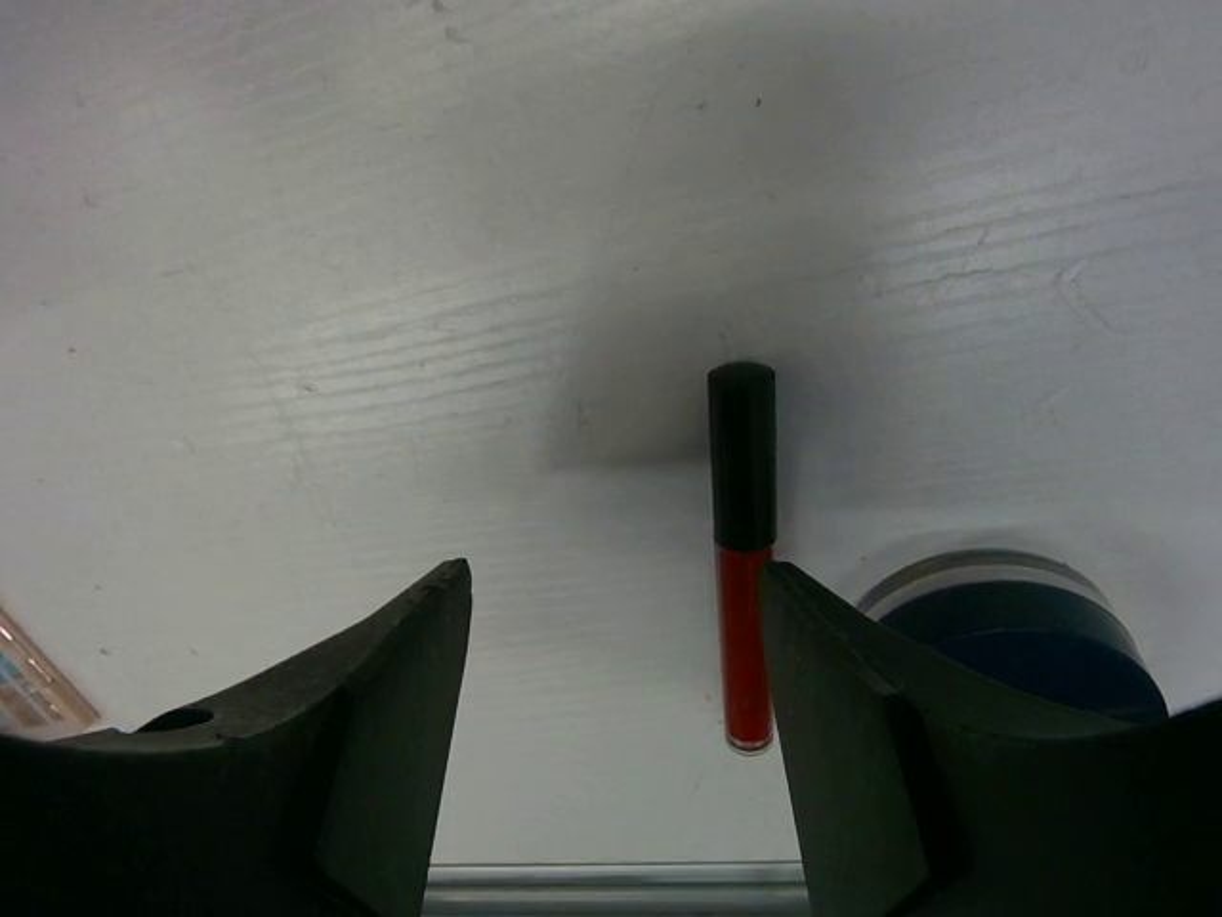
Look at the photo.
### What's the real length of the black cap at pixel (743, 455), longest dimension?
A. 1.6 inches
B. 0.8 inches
A

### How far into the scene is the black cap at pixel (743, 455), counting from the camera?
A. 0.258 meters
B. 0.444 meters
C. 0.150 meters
C

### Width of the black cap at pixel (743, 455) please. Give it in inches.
0.5 inches.

